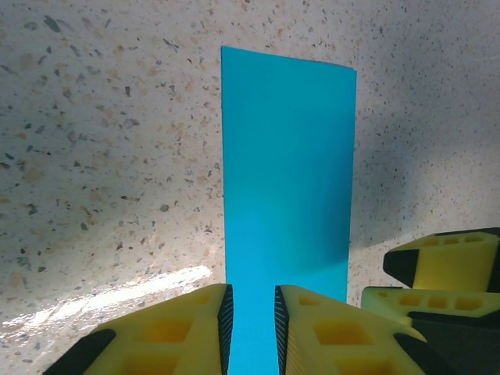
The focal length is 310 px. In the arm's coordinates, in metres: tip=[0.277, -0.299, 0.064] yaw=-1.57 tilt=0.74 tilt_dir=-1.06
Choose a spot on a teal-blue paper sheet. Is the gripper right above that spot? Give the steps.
Teal-blue paper sheet: at (289, 108)
Spot straight below the gripper: (180, 251)
Error right in the picture ≈ 0.063 m
Error up in the picture ≈ 0.066 m
Picture right, in the arm's axes = (cos(yaw), sin(yaw)) = (cos(-1.57), sin(-1.57)) = (0.001, -1.000)
Picture up, in the arm's axes = (-sin(yaw), cos(yaw)) = (1.000, 0.001)
Move = error right × picture right + error up × picture up = 0.063 × (0.001, -1.000) + 0.066 × (1.000, 0.001) = (0.066, -0.063) m
New position = tip + move = (0.277, -0.299) + (0.066, -0.063) = (0.343, -0.362) m
Length of the move = √(0.066² + (-0.063)²) = 0.091 m
Lined up (within 0.02 m)? 0.091 ≥ 0.02, so no
